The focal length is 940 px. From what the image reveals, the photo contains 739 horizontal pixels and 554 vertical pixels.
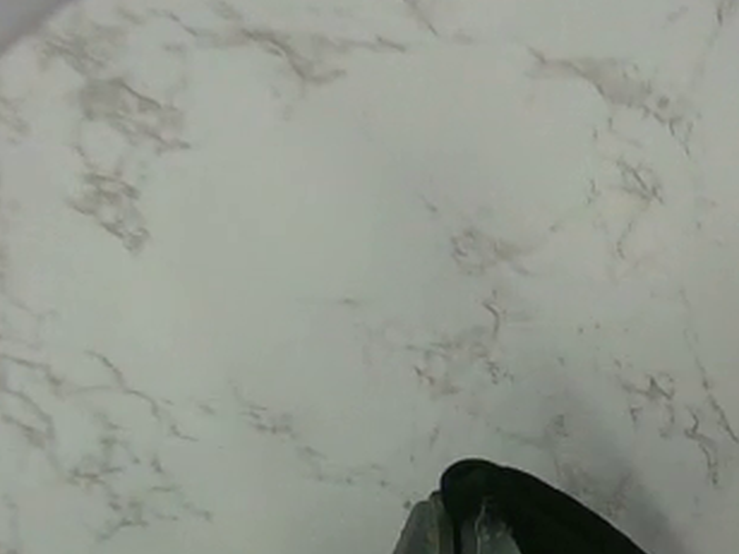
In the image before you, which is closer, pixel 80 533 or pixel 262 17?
pixel 80 533

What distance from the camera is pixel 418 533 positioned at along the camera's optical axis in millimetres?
126

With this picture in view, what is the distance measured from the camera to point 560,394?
334mm

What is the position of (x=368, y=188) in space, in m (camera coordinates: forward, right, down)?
(0.390, 0.000, -0.035)

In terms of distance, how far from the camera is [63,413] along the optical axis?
0.42 meters

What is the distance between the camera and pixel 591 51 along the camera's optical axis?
370 mm

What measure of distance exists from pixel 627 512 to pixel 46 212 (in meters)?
0.30

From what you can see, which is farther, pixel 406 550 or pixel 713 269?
pixel 713 269

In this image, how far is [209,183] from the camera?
1.384 ft

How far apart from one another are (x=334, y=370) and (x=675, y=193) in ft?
0.48

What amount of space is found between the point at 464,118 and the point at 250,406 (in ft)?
0.47

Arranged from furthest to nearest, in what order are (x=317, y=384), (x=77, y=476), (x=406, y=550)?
(x=77, y=476) > (x=317, y=384) > (x=406, y=550)

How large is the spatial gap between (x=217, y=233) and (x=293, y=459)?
105 millimetres

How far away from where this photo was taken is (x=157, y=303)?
0.41m

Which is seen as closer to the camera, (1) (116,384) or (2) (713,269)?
(2) (713,269)

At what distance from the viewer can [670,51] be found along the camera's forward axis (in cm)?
35.7

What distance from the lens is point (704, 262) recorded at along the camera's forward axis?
1.075ft

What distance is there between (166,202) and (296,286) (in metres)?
0.08

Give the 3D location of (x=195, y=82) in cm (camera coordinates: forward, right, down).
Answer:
(44.1, -7.6, -8.5)

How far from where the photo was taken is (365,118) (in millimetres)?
401

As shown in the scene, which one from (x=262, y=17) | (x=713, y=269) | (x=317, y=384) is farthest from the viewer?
(x=262, y=17)

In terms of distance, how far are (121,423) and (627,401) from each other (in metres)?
0.21

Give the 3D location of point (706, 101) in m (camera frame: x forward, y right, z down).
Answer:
(0.345, 0.125, -0.065)
